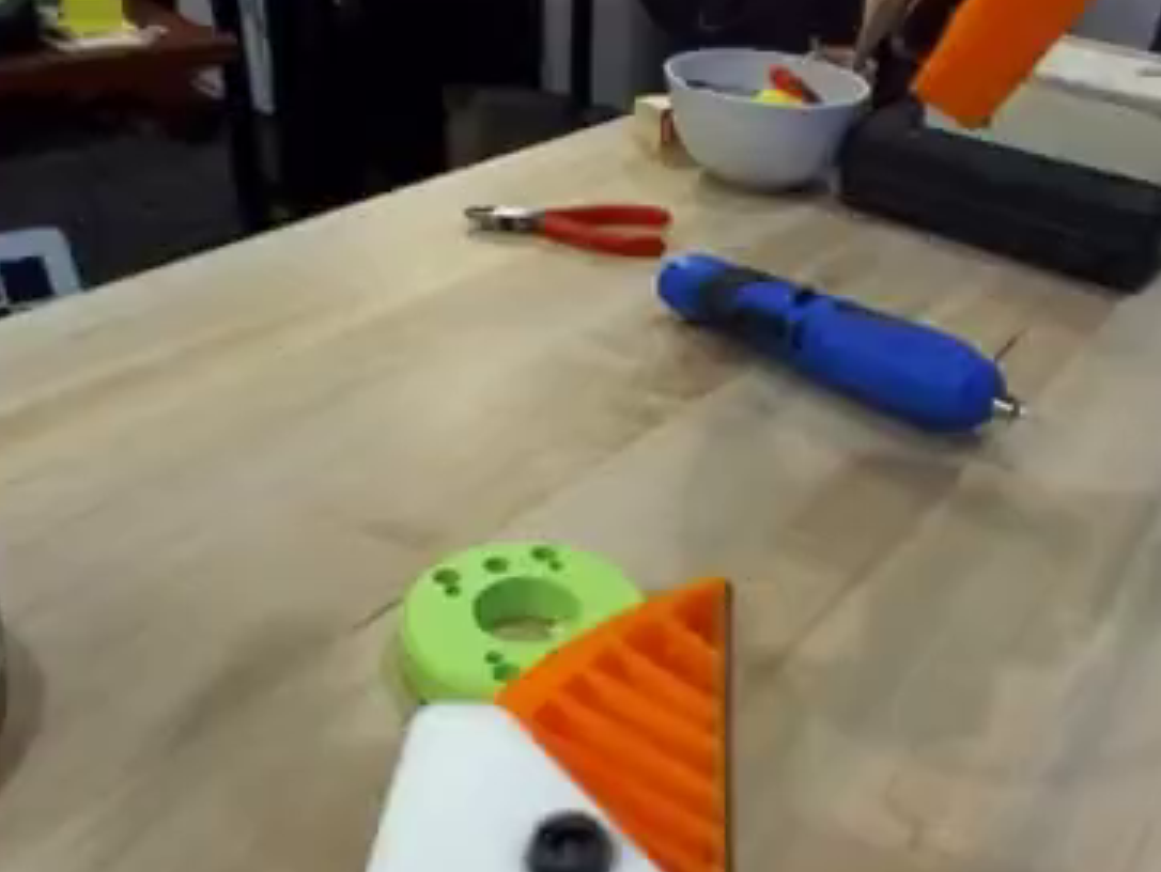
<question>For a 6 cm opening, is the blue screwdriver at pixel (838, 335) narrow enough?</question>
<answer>yes</answer>
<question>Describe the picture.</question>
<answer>An orange and white gripper is over a wooden table holding a green ring, a blue power screwdriver, red-handled pliers, a white bowl of items and a black case.</answer>
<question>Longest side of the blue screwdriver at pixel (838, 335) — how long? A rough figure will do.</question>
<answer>21 cm</answer>
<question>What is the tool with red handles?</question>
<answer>It is a pair of pliers or cutters.</answer>
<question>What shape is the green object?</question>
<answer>A round ring with small holes.</answer>
